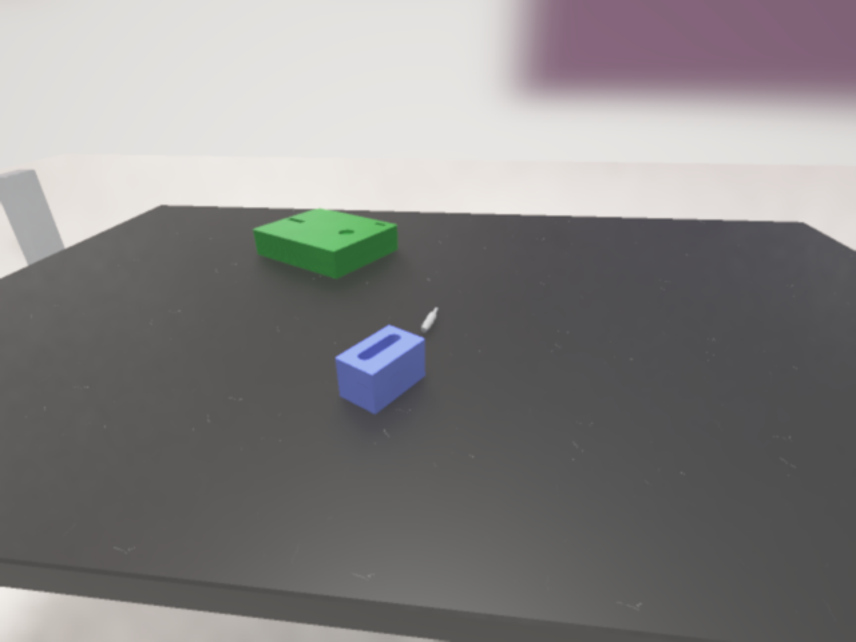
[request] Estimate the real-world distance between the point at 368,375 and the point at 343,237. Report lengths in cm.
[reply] 34 centimetres
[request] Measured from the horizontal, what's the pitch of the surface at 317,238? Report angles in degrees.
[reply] 1 degree
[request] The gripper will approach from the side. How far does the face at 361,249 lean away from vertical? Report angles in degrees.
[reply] 1 degree
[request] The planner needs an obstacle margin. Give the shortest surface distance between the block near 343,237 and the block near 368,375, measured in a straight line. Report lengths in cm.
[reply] 22 centimetres
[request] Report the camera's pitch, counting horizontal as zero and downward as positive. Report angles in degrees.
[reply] 29 degrees
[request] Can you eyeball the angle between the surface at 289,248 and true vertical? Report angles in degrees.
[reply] 0 degrees
